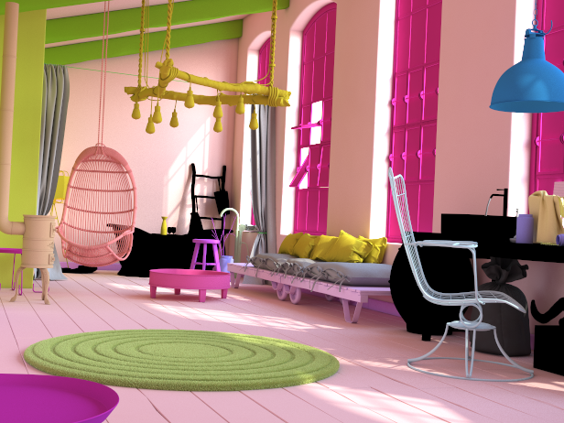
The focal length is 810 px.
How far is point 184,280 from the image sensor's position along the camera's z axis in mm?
8331

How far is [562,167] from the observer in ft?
20.7

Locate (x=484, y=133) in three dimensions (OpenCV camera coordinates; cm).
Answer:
(170, -66, 690)

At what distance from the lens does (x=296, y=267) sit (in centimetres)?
858

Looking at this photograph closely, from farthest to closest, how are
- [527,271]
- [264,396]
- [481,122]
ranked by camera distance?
[481,122] → [527,271] → [264,396]

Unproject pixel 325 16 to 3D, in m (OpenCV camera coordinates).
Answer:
(0.56, -2.54, 10.61)

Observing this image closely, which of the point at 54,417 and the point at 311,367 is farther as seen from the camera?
the point at 311,367

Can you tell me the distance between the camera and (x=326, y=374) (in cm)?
458

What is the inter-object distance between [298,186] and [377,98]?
2.39 m

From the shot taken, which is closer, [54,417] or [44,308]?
[54,417]

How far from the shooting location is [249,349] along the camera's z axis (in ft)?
17.0

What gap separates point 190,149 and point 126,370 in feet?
29.4

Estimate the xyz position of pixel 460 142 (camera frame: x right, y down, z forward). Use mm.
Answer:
(1565, -609, 7229)

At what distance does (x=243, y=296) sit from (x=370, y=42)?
10.4ft

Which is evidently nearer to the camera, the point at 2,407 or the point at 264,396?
the point at 2,407

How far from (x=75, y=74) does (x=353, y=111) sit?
5.13 meters

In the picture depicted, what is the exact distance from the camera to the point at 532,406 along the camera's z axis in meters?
4.13

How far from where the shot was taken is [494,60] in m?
6.82

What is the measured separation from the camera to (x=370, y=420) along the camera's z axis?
365 cm

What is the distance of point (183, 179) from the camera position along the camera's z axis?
1293 centimetres

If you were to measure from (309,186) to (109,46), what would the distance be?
4018 millimetres

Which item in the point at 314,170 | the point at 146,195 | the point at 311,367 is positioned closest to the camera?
the point at 311,367

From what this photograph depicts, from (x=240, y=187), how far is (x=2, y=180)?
5700 mm
